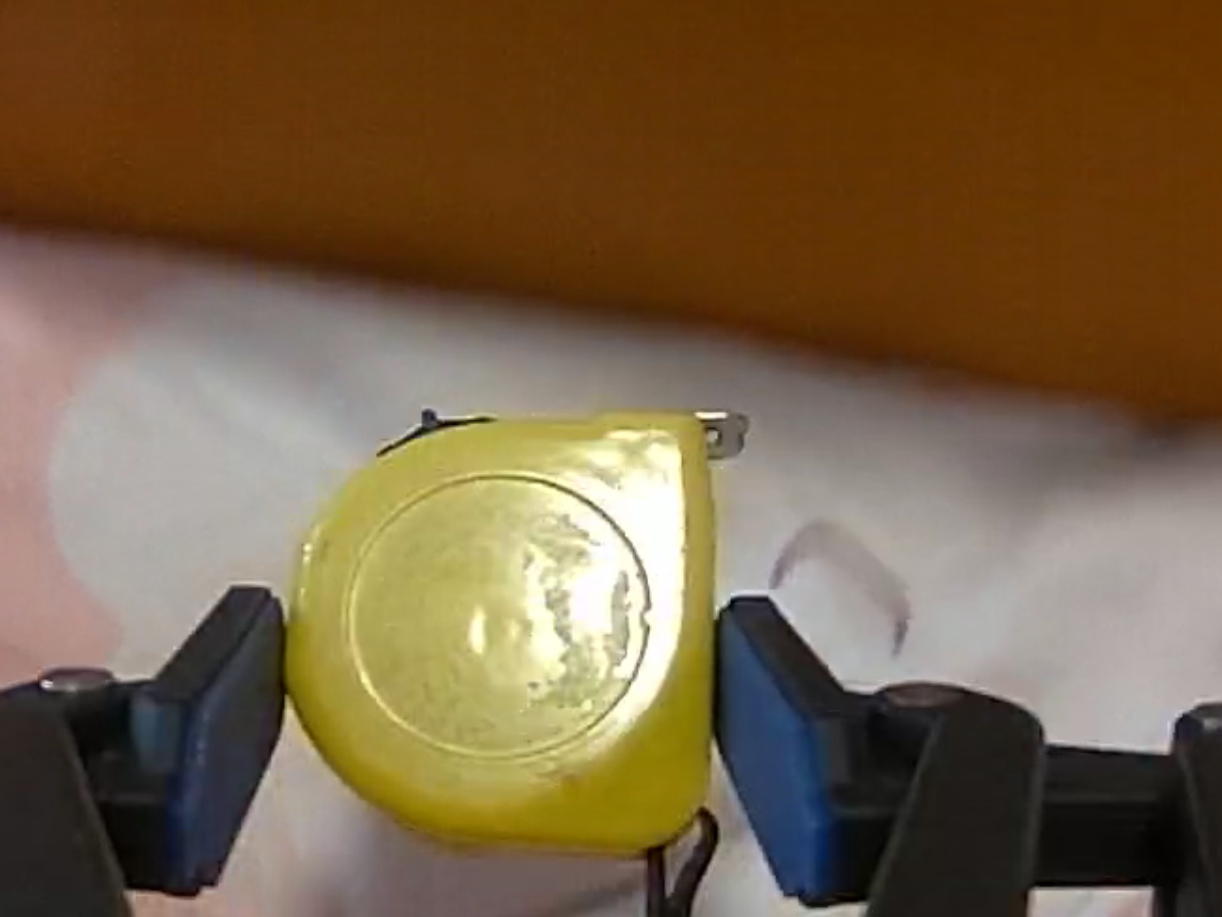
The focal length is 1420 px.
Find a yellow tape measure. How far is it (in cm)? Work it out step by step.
Location: (499, 626)
Edge pixels: (489, 849), (514, 419)
Size in pixels = √((514 − 489)² + (849 − 419)²) = 431 px
Physical size ≈ 4.4 cm
Distance = focal length × physical size ÷ size in pixels = 1420 × 4.4 ÷ 431 = 14.5 cm
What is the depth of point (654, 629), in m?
0.133
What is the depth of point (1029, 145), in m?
0.194
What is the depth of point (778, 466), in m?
0.228
